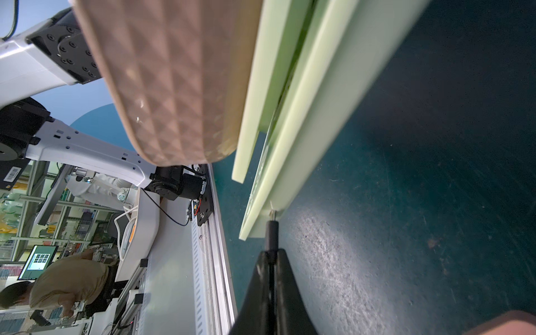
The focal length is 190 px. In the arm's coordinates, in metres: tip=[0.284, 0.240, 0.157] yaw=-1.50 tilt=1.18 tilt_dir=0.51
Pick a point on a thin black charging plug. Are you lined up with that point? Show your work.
Thin black charging plug: at (271, 235)
Spot straight below the gripper: (378, 271)
Offset right in the image ≈ 0.007 m (measured in the arm's xy plane; from this camera angle, the point appears left of the landing spot)
Offset up in the image ≈ 0.012 m
Image right, in the arm's axes = (cos(yaw), sin(yaw)) = (cos(-1.50), sin(-1.50)) = (0.071, -0.997)
Image up, in the arm's axes = (-sin(yaw), cos(yaw)) = (0.997, 0.071)
Move = offset right × image right + offset up × image up = 0.007 × (0.071, -0.997) + 0.012 × (0.997, 0.071) = (0.012, -0.006) m
Target = tip + move = (0.284, 0.240) + (0.012, -0.006) = (0.296, 0.234) m
Distance to move = √(0.012² + (-0.006)²) = 0.013 m
Lined up (within 0.02 m)? 0.013 < 0.02, so yes
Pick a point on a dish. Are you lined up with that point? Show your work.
Dish: at (173, 73)
Spot straight below the gripper: (378, 271)
Offset right in the image ≈ 0.034 m (measured in the arm's xy plane; from this camera angle, the point appears left of the landing spot)
Offset up in the image ≈ 0.042 m
Image right, in the arm's axes = (cos(yaw), sin(yaw)) = (cos(-1.50), sin(-1.50)) = (0.071, -0.997)
Image up, in the arm's axes = (-sin(yaw), cos(yaw)) = (0.997, 0.071)
Move = offset right × image right + offset up × image up = 0.034 × (0.071, -0.997) + 0.042 × (0.997, 0.071) = (0.044, -0.031) m
Target = tip + move = (0.284, 0.240) + (0.044, -0.031) = (0.328, 0.209) m
Distance to move = √(0.044² + (-0.031)²) = 0.054 m
Lined up (within 0.02 m)? 0.054 ≥ 0.02, so no
